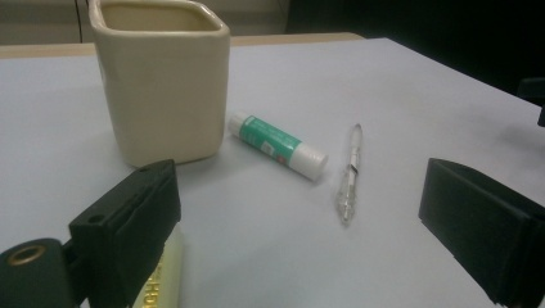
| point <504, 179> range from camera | 30.2 cm |
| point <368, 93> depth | 41.2 cm |
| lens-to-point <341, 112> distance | 35.3 cm |
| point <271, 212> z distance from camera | 21.3 cm |
